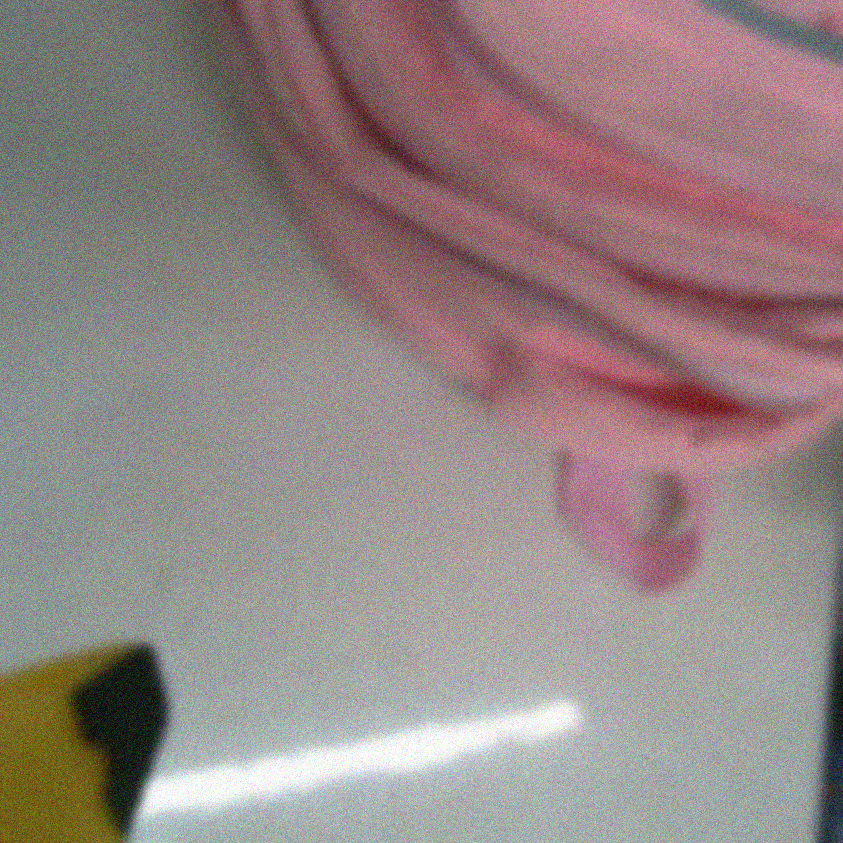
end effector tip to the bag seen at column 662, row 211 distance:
14.8 centimeters
